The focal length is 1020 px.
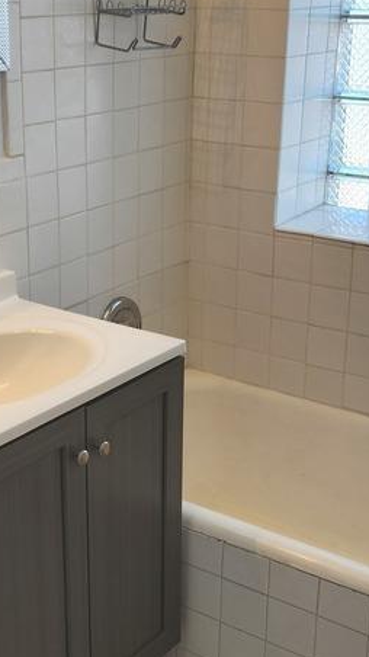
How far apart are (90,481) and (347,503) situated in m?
0.99

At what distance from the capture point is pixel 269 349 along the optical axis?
9.43 ft

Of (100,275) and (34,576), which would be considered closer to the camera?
(34,576)

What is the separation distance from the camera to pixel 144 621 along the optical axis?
208 centimetres

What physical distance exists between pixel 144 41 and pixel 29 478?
129cm

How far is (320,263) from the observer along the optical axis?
2704 mm

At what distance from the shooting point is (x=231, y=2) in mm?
2669

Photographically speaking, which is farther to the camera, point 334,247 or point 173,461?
point 334,247

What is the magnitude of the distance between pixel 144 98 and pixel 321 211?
2.05 feet

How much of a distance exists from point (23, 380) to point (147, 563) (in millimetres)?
442

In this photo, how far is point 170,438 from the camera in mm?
2020

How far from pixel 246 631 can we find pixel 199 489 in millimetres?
564

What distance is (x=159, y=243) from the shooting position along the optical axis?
2787mm

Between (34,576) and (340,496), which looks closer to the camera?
(34,576)

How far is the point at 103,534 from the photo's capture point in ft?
6.18

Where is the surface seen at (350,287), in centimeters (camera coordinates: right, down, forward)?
(42, -10, 267)

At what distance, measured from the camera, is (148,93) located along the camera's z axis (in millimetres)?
2603

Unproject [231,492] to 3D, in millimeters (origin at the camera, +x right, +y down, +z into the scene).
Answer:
(120, 421, 2641)

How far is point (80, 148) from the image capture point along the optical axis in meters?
2.38

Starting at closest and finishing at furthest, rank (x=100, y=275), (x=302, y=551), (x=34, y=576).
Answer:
(x=34, y=576) < (x=302, y=551) < (x=100, y=275)

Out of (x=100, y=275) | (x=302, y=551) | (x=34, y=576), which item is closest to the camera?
(x=34, y=576)

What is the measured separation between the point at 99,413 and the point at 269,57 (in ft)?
4.11

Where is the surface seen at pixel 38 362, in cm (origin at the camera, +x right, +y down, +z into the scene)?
(-29, 7, 202)
